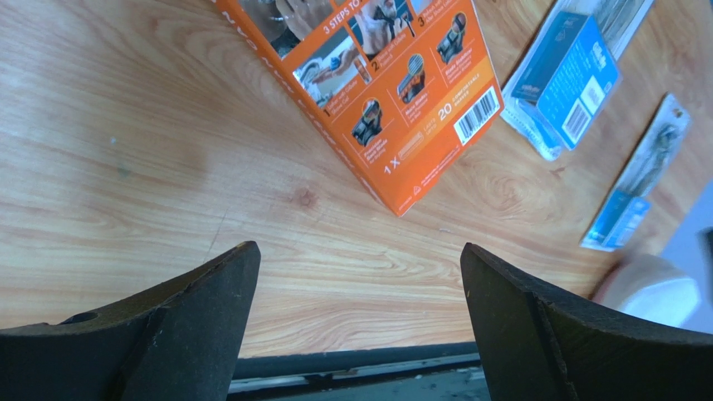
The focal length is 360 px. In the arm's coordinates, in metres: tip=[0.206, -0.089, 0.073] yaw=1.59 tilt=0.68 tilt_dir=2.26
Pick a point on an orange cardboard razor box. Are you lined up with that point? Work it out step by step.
Orange cardboard razor box: pixel (380, 64)
Where the gripper would land if it went straight down: (294, 189)
Error right in the image ≈ 0.036 m
Error up in the image ≈ 0.065 m
Image right, in the arm's axes = (cos(yaw), sin(yaw)) = (cos(1.59), sin(1.59)) = (-0.019, 1.000)
Image up, in the arm's axes = (-sin(yaw), cos(yaw)) = (-1.000, -0.019)
Move = error right · image right + error up · image up = 0.036 · (-0.019, 1.000) + 0.065 · (-1.000, -0.019) = (-0.066, 0.035) m
Target = tip + move = (0.206, -0.089) + (-0.066, 0.035) = (0.140, -0.054) m
Distance to move = √((-0.066)² + 0.035²) = 0.075 m
Lined up (within 0.02 m)? 0.075 ≥ 0.02, so no
